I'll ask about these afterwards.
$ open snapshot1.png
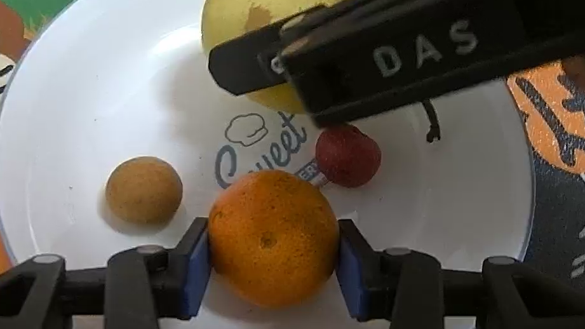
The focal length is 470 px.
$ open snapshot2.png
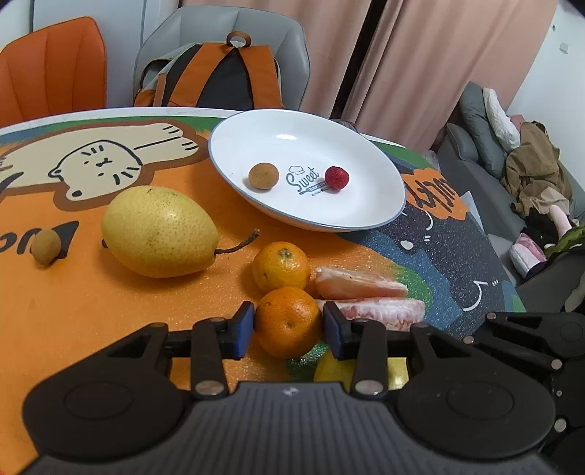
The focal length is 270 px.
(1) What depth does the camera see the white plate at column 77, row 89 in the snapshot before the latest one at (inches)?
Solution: approx. 7.3 inches
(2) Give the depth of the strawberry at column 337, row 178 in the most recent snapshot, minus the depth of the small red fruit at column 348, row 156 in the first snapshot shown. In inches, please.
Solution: 3.8 inches
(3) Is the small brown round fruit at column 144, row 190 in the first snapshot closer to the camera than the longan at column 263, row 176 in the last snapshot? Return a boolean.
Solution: true
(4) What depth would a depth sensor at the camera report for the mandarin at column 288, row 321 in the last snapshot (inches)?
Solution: approx. 5.7 inches
